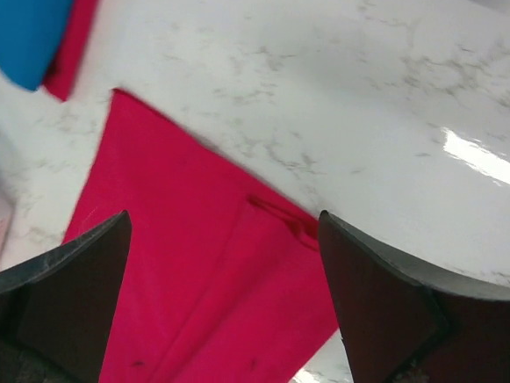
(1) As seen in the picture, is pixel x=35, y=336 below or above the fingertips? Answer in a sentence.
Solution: Pixel x=35, y=336 appears below the fingertips in the picture.
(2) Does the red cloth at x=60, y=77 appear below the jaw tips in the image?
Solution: No.
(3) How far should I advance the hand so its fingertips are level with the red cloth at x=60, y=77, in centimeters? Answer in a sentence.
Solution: Looking down the gripper's axis, the fingertips are behind the red cloth at x=60, y=77 by 24.4cm.
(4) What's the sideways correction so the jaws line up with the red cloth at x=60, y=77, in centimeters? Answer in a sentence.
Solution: The off-center distance of the red cloth at x=60, y=77 from the gripper centerline is 18.1cm left.
